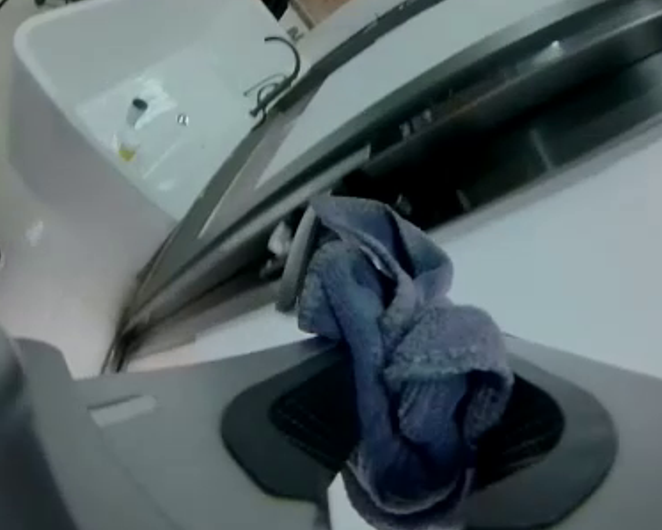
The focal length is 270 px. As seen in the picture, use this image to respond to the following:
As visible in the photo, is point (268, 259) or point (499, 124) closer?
point (499, 124)

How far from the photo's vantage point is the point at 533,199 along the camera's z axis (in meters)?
0.15

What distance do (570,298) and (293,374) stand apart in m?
0.14

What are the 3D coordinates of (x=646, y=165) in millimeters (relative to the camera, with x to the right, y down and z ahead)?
(197, -52, 85)

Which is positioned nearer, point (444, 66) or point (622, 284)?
point (622, 284)

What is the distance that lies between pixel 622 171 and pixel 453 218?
0.13m

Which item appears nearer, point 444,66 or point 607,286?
point 607,286

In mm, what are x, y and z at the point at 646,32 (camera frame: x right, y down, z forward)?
(247, -181, 60)

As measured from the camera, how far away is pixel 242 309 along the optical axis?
375mm

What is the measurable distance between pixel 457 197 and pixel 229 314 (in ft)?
1.11

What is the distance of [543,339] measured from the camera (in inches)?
4.66

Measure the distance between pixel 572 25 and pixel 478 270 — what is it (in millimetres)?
250

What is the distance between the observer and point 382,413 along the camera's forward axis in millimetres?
93

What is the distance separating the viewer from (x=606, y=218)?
0.343ft

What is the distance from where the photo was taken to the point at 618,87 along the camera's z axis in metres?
0.10

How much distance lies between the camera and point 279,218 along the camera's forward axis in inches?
12.44

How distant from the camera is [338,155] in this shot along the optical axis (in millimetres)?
292

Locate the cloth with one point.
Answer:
(403,367)
